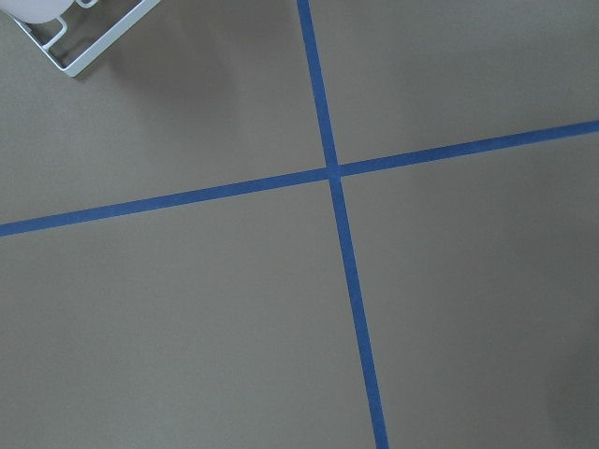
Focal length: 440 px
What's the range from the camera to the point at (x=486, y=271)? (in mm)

Approx. 355 mm.

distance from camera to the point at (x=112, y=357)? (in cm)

Approx. 36.1 cm.

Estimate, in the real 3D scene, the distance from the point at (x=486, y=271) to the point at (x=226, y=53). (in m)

Approx. 0.282 m.

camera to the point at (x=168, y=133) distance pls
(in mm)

Approx. 366 mm.

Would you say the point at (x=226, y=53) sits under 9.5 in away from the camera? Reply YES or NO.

NO.

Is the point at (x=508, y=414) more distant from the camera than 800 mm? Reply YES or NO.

NO.

